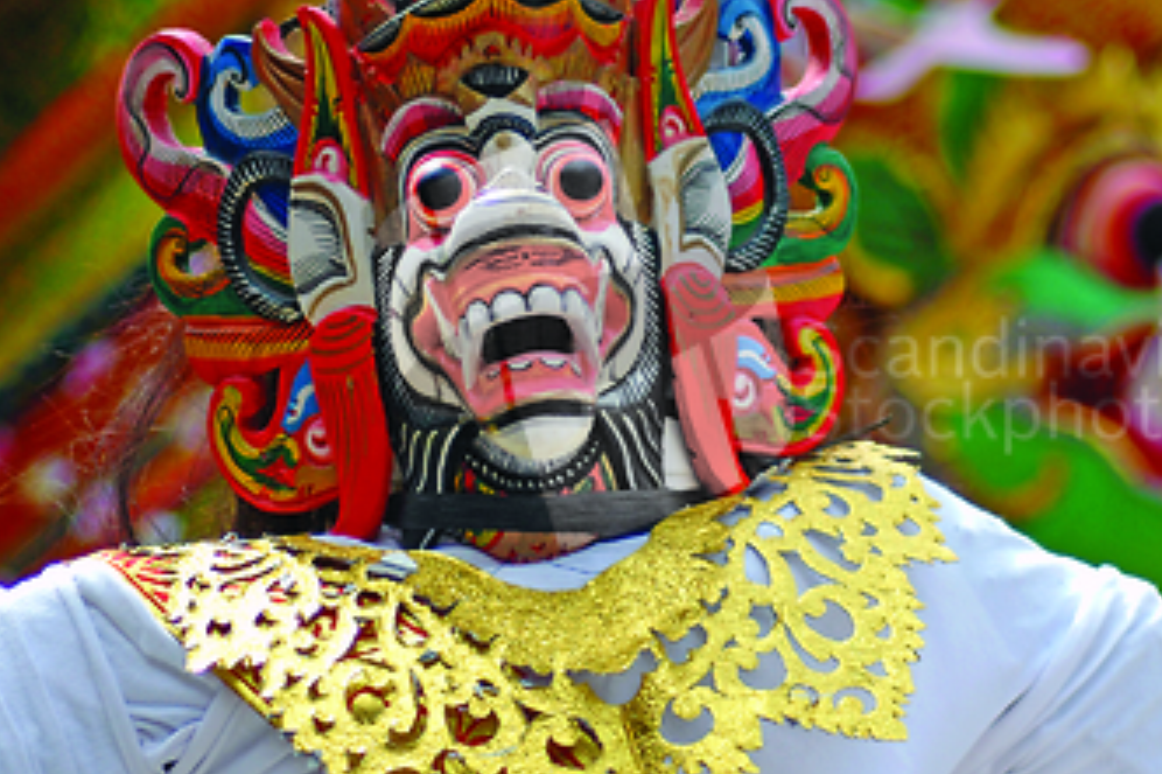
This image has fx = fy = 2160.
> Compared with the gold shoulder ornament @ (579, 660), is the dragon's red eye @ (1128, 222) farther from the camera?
Yes
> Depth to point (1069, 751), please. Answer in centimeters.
119.3 cm
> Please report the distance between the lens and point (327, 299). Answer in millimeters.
1196 mm
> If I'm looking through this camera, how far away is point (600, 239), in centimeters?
118.1 cm
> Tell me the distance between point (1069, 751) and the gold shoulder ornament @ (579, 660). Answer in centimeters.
28.0 cm
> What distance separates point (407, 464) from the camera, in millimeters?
1189 mm
